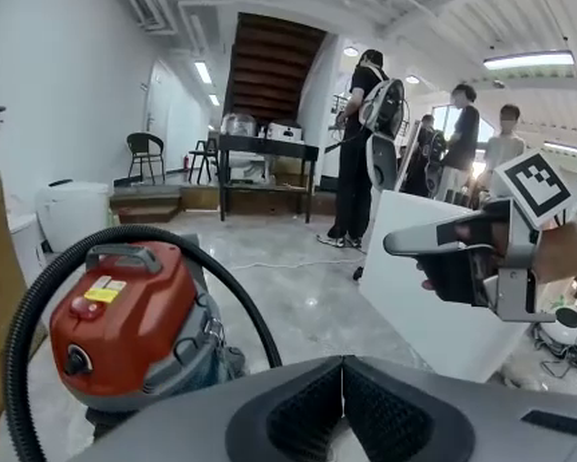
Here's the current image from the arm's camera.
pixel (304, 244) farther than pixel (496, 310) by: 1.58 meters.
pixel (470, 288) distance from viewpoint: 0.16 meters.
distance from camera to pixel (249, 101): 3.76 meters.
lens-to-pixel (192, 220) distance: 2.17 meters.
